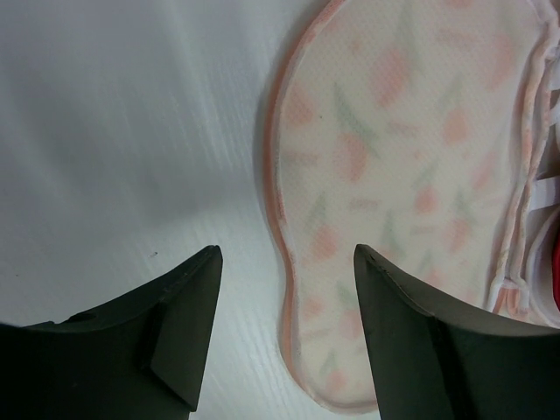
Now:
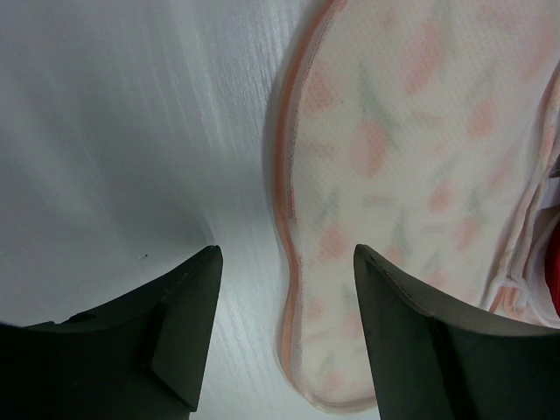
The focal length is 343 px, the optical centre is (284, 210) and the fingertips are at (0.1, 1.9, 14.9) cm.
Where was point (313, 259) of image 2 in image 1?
[306, 258]
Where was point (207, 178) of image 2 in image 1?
[206, 185]
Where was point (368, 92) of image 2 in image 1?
[344, 107]
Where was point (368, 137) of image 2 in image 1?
[349, 147]
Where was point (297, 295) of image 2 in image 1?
[292, 292]
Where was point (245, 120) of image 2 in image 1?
[236, 135]
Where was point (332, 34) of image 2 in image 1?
[306, 60]
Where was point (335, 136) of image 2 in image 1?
[318, 147]
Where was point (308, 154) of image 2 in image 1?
[293, 163]
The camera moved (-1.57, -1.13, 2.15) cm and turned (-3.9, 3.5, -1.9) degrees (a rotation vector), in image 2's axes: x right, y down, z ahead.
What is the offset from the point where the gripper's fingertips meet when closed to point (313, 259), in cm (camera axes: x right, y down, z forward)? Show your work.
In image 1: (306, 258)
Lens distortion: small
Corrected for the turn = (306, 258) rotated by (3.9, -3.5, 1.9) degrees = (284, 235)
Parallax in x = 284 - 313 = -29 px
Pixels from centre = 284 - 284 = 0 px
Depth = (focal length * move right - pixels from centre * move ahead) / parallax = (343 * (-1.57) - 0 * 2.15) / (-29) = (-538.51 - 0) / (-29) = -538.51 / (-29) = 18.6 cm
Right of the camera = (x - centre x) * depth / focal length = (313 - 284) * 18.6 / 343 = 1.6 cm
Down from the camera = (y - centre y) * depth / focal length = (259 - 210) * 18.6 / 343 = 2.7 cm
Offset = (right, down, depth) - fingertips = (1.6, 2.7, 18.6) - (0.1, 1.9, 14.9) = (1.5, 0.8, 3.7) cm
Between the fingers? no
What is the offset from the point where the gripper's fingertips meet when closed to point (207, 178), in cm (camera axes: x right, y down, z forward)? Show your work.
In image 1: (206, 185)
Lens distortion: small
Corrected for the turn = (206, 185) rotated by (3.9, -3.5, 1.9) degrees = (184, 158)
Parallax in x = 184 - 207 = -23 px
Pixels from centre = 184 - 284 = -100 px
Depth = (focal length * move right - pixels from centre * move ahead) / parallax = (343 * (-1.57) - (-100) * 2.15) / (-23) = (-538.51 - (-215)) / (-23) = -323.51 / (-23) = 14.1 cm
Right of the camera = (x - centre x) * depth / focal length = (207 - 284) * 14.1 / 343 = -3.2 cm
Down from the camera = (y - centre y) * depth / focal length = (178 - 210) * 14.1 / 343 = -1.3 cm
Offset = (right, down, depth) - fingertips = (-3.2, -1.3, 14.1) - (0.1, 1.9, 14.9) = (-3.3, -3.2, -0.8) cm
Between the fingers? no
